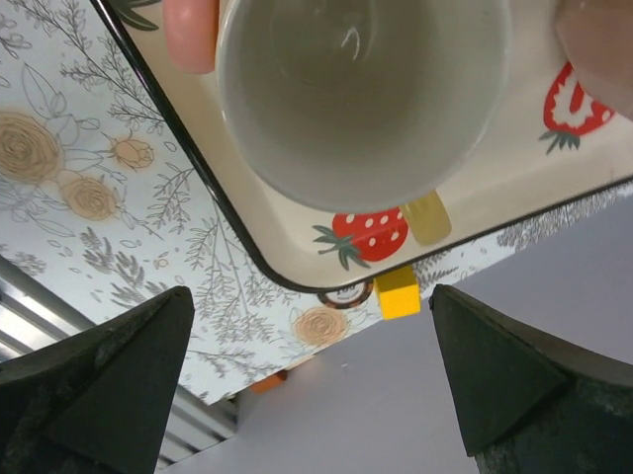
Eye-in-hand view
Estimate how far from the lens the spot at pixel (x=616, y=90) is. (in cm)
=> Approximately 16.8 cm.
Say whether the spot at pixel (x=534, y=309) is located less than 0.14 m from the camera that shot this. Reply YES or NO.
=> NO.
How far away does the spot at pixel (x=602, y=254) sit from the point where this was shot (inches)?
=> Approximately 11.2 in.
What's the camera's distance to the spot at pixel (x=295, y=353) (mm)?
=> Around 327 mm.
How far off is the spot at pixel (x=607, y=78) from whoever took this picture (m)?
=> 0.171 m or so.
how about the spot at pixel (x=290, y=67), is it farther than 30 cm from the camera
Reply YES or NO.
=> NO.
